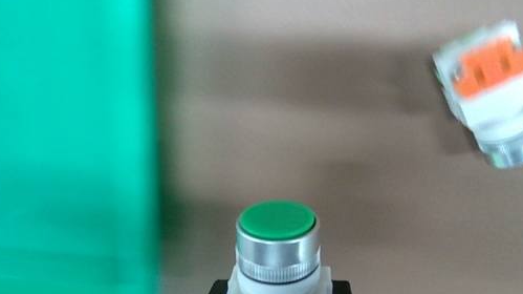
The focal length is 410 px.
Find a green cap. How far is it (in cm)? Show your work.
Location: (271, 221)
Edge pixels: (239, 221), (314, 221)
Size in the image = 314 - 239 = 75 px
Real size ≈ 2.4 cm
Depth = focal length · real size / size in the image = 410 · 2.4 / 75 = 13.1 cm
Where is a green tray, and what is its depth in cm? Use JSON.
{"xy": [64, 218], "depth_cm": 24.3}
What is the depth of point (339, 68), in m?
0.208
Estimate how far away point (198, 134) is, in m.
0.222
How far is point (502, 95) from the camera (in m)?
0.180
